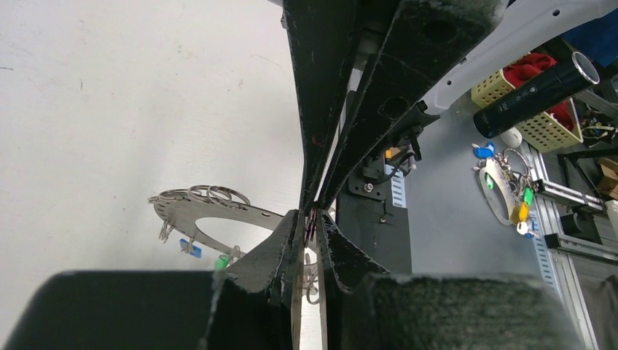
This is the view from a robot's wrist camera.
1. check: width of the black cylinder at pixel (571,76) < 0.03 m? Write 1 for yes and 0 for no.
0
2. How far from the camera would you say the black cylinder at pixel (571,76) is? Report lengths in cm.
54.6 cm
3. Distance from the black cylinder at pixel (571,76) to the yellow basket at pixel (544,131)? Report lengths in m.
0.217 m
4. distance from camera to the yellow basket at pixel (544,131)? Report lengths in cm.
73.1 cm
